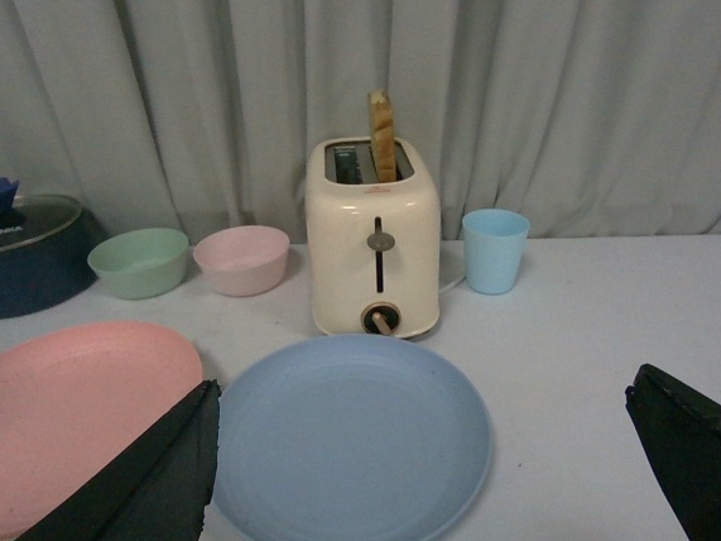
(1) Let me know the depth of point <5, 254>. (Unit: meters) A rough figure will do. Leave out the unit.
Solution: 0.55
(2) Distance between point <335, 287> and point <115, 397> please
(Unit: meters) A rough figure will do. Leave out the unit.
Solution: 0.23
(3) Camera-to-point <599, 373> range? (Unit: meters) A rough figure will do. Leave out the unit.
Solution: 0.48
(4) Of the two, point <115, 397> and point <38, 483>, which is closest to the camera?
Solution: point <38, 483>
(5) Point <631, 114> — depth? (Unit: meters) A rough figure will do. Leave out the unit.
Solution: 0.61
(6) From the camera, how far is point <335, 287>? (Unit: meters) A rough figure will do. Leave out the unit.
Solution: 0.48
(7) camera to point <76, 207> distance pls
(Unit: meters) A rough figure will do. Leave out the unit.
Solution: 0.64
